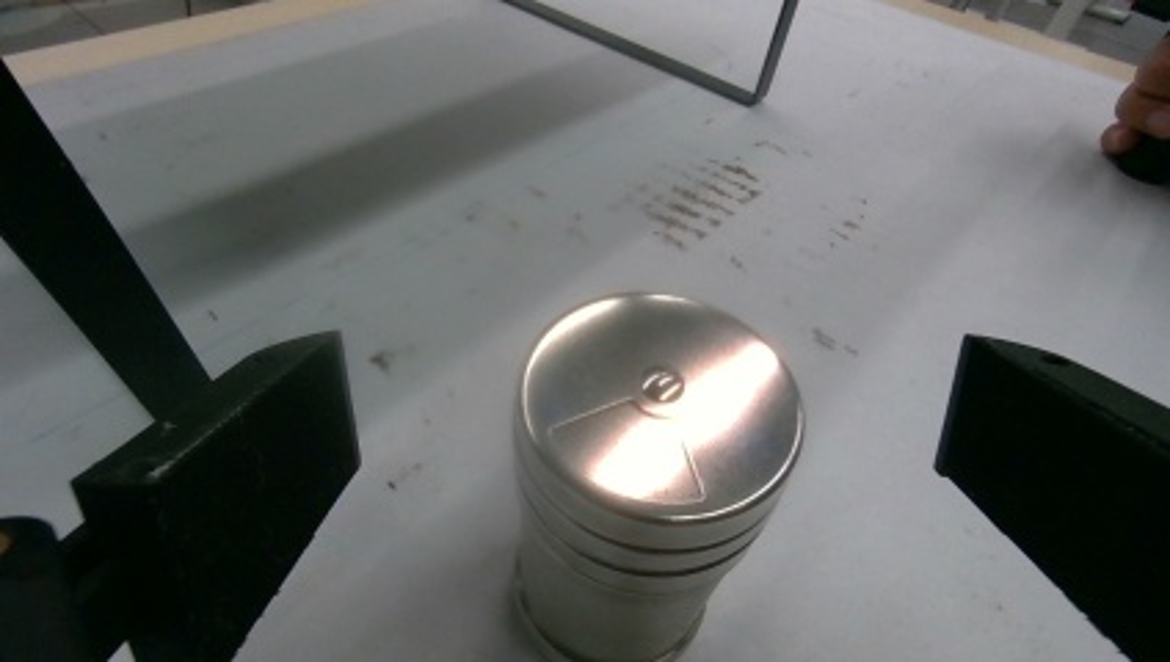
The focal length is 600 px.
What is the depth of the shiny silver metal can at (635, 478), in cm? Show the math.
Actual span ≈ 3.5 cm
Endpoints: (520, 478), (785, 478)
Span in pixels = 785 − 520 = 265 px
Distance from the camera = focal length × actual span / span in pixels = 600 × 3.5 / 265 = 7.9 cm
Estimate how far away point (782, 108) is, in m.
0.324
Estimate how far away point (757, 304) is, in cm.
21.5
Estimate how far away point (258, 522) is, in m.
0.068
